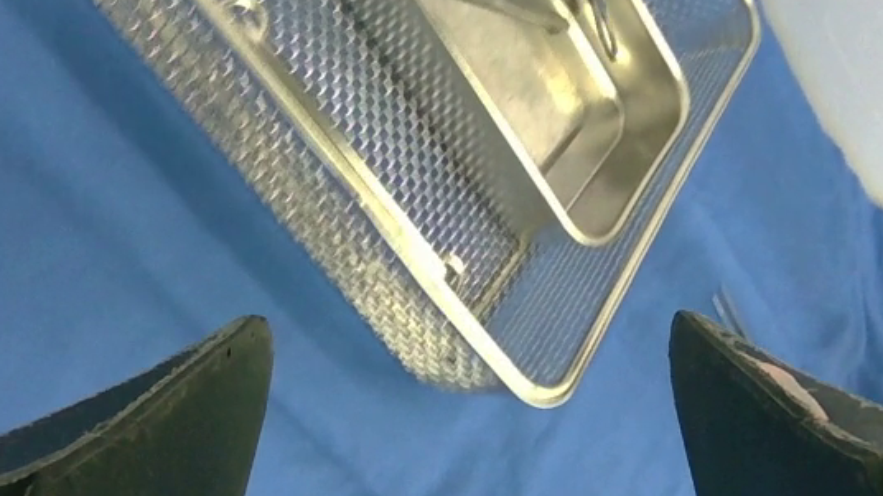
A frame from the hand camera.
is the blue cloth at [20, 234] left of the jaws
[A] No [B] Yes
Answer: B
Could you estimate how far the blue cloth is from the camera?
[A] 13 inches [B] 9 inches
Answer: B
